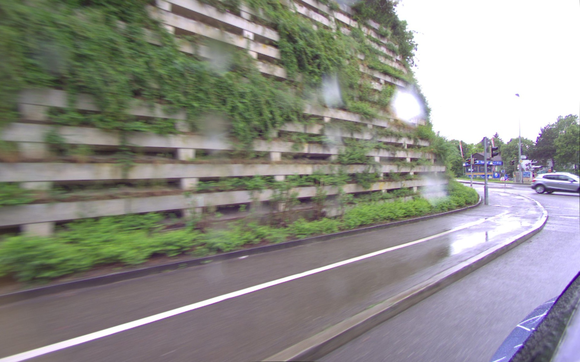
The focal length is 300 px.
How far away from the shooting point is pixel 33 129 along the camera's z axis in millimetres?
4594

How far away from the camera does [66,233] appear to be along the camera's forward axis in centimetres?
457

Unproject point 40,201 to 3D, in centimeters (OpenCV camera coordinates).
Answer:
(-366, 33, 446)

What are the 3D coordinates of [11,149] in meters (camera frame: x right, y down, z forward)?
(-3.98, -0.39, 4.35)

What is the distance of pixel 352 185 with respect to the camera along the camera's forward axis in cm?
944

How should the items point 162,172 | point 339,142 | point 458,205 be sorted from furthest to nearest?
point 458,205 > point 339,142 > point 162,172

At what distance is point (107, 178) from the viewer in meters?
5.13

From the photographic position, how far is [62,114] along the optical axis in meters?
4.78

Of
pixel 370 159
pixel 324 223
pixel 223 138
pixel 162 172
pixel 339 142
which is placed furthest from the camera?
pixel 370 159

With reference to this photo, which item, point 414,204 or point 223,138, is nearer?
point 223,138

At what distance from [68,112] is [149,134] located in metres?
1.28

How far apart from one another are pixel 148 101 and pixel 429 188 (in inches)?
450

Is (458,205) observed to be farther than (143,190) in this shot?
Yes

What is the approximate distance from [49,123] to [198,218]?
2736mm

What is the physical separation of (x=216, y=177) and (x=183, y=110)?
1.52 m

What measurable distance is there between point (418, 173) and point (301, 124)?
6.22 m

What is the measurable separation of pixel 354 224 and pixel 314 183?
157 cm

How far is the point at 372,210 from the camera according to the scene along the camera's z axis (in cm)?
847

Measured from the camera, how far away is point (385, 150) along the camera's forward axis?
11193mm

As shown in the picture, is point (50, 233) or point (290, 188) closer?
point (50, 233)

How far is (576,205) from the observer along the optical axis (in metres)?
14.4

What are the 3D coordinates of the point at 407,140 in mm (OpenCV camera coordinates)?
(5174, -1526, 12724)

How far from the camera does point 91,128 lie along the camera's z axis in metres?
5.08
